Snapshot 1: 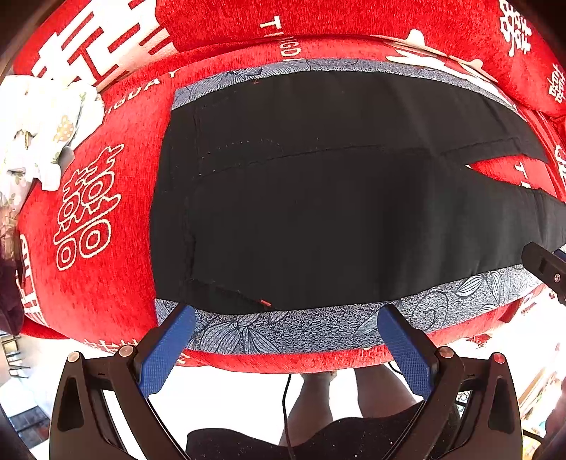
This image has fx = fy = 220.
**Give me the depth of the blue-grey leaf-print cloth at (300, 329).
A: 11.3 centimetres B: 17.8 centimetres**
B

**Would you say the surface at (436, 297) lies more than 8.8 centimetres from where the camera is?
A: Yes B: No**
A

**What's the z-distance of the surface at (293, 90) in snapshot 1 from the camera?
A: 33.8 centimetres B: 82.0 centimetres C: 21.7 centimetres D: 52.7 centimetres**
C

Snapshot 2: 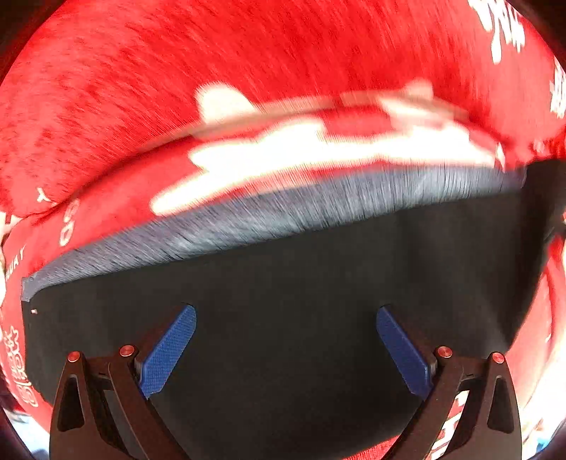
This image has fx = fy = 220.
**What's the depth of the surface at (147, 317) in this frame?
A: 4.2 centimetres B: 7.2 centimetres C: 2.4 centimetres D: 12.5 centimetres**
D

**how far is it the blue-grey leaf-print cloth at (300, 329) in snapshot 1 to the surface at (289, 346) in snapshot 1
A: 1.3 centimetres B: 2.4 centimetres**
B

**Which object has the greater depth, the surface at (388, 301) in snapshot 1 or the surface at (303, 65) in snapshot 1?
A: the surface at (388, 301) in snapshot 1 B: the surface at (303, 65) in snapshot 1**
B

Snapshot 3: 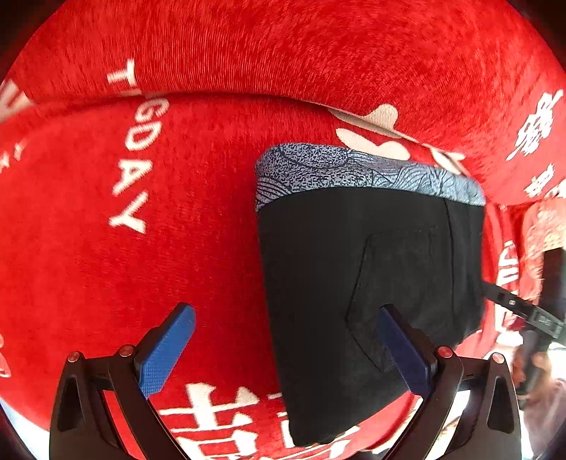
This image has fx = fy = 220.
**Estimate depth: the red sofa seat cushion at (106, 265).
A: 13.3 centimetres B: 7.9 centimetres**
A

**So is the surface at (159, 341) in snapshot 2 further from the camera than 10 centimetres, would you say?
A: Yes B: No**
B

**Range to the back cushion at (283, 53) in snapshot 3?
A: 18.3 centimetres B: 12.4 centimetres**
B

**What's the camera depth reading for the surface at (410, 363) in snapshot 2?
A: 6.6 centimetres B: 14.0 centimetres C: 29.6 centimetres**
A

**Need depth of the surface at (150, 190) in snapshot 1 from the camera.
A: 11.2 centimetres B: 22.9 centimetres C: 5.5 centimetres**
B

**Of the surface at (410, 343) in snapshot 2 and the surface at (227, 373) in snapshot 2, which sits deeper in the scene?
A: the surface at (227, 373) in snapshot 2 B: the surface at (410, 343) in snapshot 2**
A

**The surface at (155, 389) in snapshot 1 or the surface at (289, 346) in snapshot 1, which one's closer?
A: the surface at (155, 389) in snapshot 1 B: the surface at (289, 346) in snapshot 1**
A

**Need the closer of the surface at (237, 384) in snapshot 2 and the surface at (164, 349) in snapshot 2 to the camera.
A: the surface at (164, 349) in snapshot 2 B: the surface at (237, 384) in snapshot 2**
A

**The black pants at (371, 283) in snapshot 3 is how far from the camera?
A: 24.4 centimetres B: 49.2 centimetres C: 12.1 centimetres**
C

